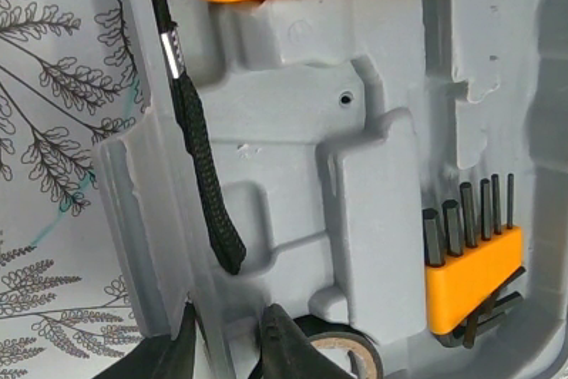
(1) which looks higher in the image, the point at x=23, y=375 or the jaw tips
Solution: the jaw tips
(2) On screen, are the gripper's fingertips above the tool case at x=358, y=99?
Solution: no
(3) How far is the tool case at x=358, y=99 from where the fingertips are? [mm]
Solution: ~65 mm
